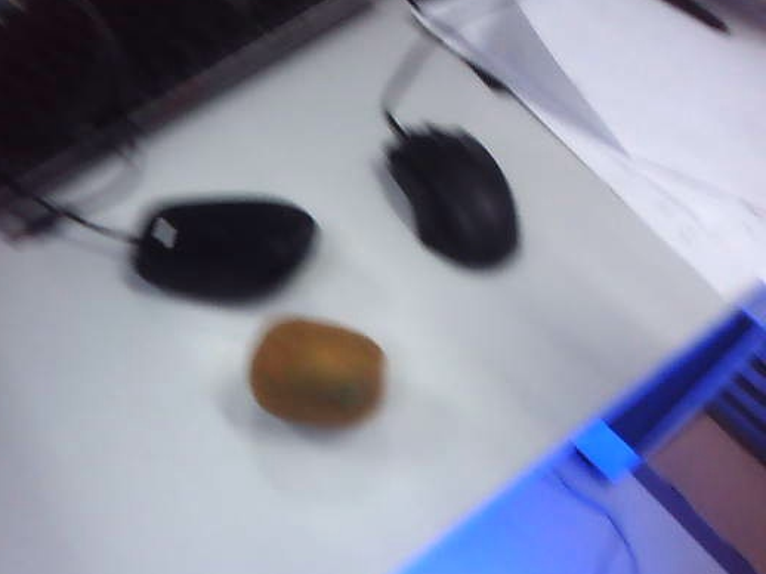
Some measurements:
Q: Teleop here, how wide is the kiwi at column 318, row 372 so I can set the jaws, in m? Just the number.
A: 0.065
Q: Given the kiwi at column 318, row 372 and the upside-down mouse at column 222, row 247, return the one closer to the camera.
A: kiwi
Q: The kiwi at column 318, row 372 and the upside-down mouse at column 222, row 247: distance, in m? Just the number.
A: 0.109
